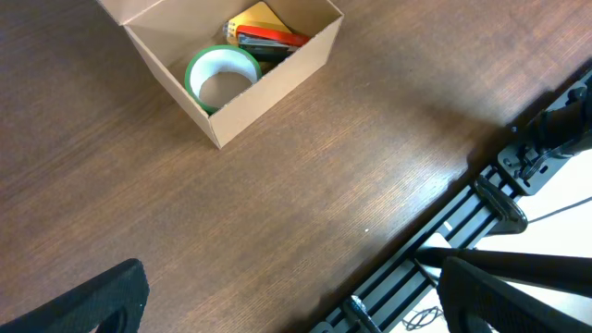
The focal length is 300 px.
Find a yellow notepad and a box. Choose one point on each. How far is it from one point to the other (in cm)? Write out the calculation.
Yellow notepad: pixel (257, 17), depth ≈ 41.2 cm
Box: pixel (173, 27), depth ≈ 34.8 cm
Offset in the image plane ≈ 10.0 cm
Depth offset = 41.2 - 34.8 = 6.4 cm
Straight-line distance = sqrt(offset in the image plane^2 + depth offset^2) = sqrt(10.0^2 + 6.4^2) = 11.9 cm
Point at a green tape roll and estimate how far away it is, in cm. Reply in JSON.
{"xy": [223, 58], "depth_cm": 37.3}
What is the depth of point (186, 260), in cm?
34.8
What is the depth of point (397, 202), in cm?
39.4
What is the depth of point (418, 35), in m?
0.457
